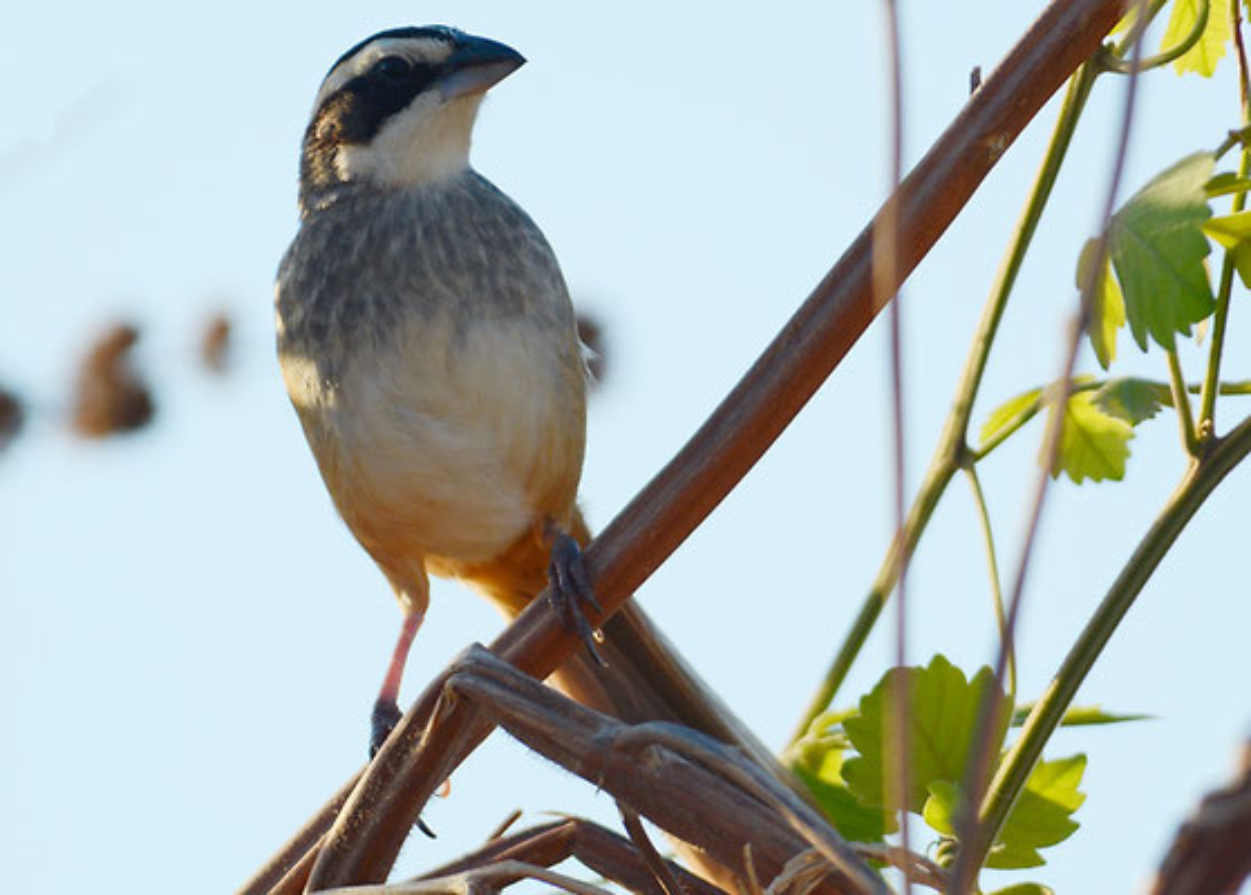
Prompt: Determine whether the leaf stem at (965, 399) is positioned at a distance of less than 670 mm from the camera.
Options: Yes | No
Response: Yes

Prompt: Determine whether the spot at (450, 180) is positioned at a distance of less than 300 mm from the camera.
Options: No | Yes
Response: No

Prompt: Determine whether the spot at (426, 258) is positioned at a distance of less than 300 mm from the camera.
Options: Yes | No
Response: No

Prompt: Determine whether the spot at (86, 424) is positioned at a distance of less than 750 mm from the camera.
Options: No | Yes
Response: Yes

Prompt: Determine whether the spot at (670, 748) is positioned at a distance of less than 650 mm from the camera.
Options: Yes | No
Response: Yes

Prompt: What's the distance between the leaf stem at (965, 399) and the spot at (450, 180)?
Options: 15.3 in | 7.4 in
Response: 7.4 in

